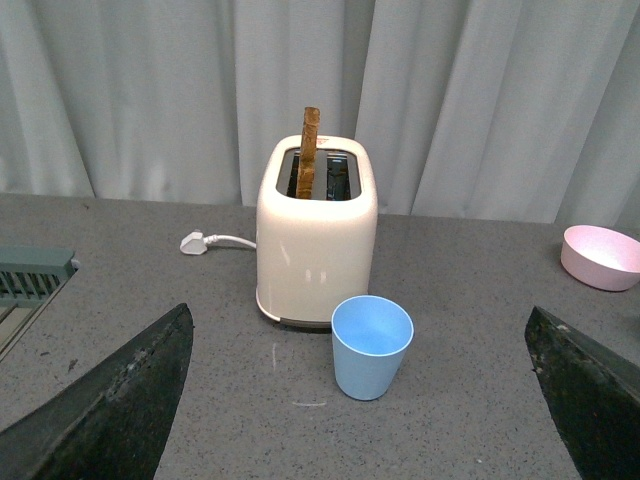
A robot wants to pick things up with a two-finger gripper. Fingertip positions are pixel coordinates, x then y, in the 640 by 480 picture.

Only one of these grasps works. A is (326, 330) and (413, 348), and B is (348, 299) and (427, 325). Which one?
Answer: A

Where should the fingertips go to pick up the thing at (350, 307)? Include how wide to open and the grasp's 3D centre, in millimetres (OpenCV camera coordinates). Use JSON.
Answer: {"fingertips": [[323, 334], [414, 352]], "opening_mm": 90, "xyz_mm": [48, 96, 391]}

